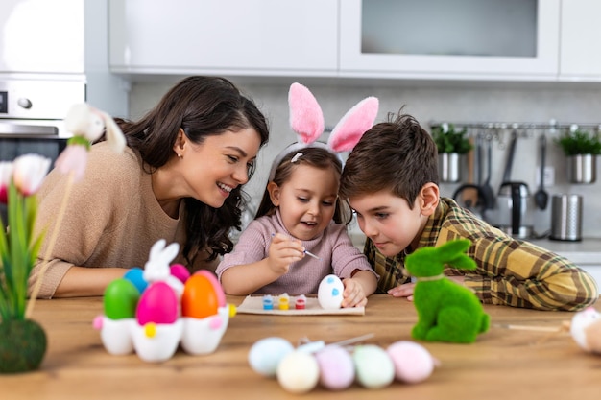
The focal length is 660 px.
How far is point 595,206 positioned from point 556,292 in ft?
6.78

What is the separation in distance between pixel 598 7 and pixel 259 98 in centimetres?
143

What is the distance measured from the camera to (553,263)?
4.03 feet

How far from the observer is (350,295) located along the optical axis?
1208mm

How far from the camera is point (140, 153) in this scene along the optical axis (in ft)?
5.36

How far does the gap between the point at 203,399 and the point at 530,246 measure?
32.2 inches

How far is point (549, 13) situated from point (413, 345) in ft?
7.14

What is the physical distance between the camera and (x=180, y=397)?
710mm

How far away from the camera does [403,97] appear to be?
299cm

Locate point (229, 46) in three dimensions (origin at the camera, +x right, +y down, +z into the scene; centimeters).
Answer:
(-27, -59, 253)

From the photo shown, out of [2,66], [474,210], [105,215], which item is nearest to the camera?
[105,215]

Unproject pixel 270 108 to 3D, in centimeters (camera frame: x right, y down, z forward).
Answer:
(-13, -41, 295)

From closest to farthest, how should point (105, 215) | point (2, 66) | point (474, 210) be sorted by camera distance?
point (105, 215)
point (2, 66)
point (474, 210)

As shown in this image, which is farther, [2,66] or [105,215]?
[2,66]

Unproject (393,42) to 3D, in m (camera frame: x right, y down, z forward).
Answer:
(0.37, -0.62, 2.62)

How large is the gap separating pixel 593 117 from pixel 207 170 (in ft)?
7.12

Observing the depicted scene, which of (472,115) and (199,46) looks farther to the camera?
(472,115)

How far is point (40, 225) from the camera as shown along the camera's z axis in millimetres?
1354

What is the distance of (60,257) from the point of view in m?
1.40

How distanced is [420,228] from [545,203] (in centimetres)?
170

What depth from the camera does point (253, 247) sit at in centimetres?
159

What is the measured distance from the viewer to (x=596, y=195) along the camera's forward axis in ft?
10.0

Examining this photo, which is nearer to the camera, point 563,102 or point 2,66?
point 2,66
